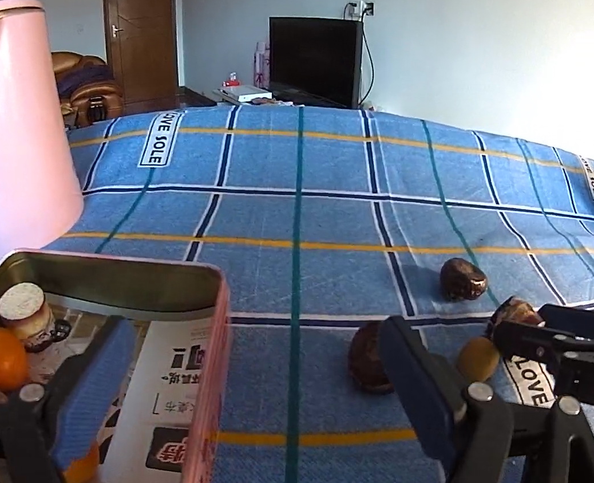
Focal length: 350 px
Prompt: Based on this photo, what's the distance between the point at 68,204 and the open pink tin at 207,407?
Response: 24.8 cm

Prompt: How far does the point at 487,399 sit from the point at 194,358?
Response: 15.0 cm

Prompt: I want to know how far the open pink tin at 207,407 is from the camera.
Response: 12.5 cm

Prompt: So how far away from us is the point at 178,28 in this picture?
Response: 352.3 cm

